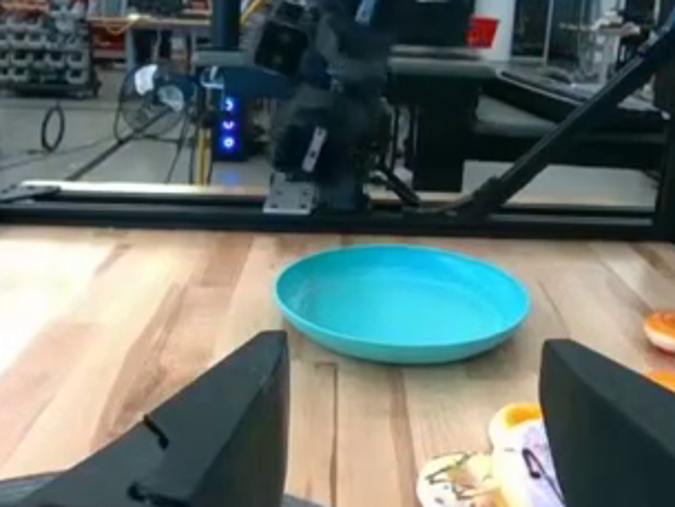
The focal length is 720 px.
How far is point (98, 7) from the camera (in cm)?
421.6
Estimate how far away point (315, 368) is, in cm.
47.2
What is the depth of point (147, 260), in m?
0.628
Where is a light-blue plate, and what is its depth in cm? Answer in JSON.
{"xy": [410, 304], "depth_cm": 57.2}
